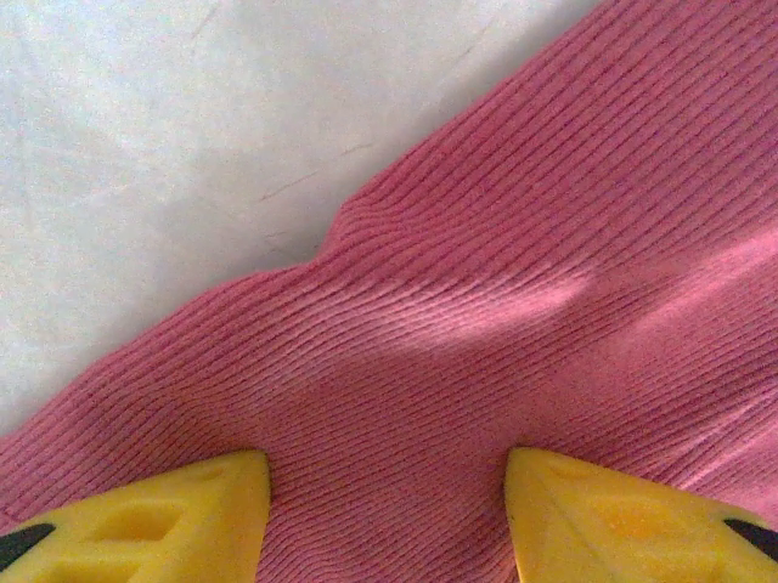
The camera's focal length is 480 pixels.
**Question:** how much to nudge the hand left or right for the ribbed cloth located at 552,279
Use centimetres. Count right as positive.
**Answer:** +2.4

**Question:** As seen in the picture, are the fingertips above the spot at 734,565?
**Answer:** yes

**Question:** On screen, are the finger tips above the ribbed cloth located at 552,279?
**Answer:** no

